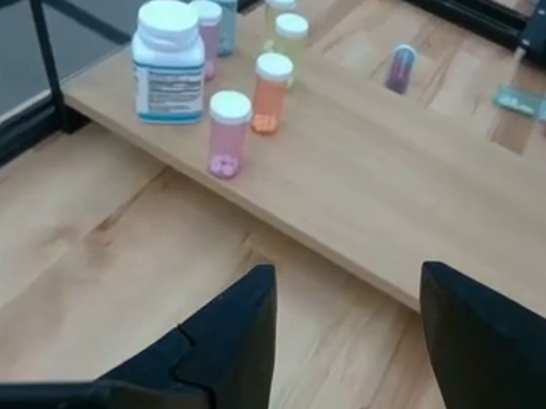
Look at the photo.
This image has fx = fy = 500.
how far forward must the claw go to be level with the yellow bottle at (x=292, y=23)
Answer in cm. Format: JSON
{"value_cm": 32.7}

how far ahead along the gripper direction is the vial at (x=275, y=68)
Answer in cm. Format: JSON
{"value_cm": 26.8}

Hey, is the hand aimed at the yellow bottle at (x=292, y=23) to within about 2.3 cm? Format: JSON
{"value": false}

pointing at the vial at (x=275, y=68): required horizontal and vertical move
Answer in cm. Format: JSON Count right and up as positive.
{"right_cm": -3.0, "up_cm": 2.1}

